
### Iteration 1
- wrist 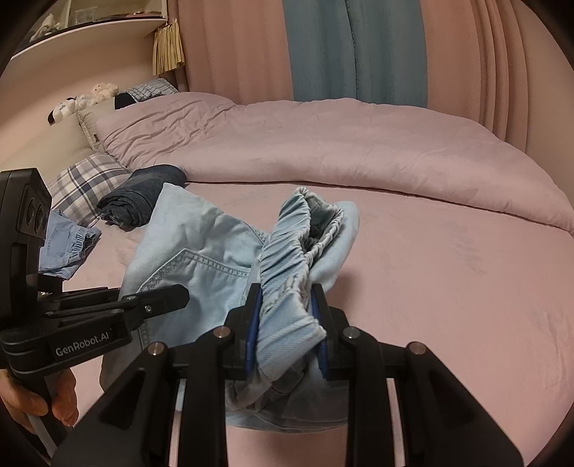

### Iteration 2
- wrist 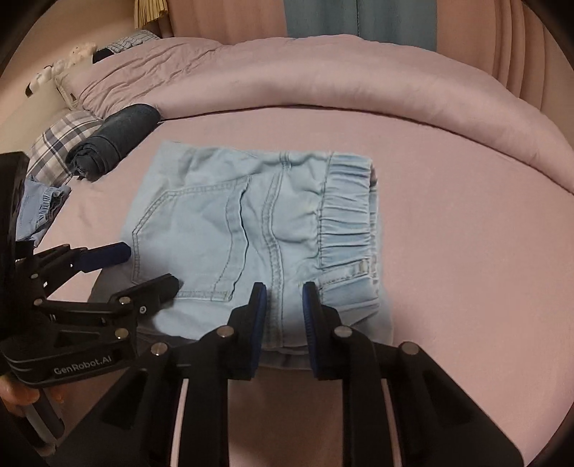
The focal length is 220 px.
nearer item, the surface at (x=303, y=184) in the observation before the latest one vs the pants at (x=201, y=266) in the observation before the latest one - the pants at (x=201, y=266) in the observation before the latest one
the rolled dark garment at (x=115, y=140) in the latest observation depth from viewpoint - 32 cm
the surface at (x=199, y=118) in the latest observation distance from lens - 40 cm
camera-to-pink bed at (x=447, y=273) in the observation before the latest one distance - 25 cm
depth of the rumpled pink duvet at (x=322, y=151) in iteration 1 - 45 cm
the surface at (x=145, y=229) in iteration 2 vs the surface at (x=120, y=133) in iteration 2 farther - the surface at (x=120, y=133) in iteration 2
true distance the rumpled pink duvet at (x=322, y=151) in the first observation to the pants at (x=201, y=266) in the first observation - 38 cm
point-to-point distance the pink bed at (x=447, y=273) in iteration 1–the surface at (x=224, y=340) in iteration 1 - 31 cm
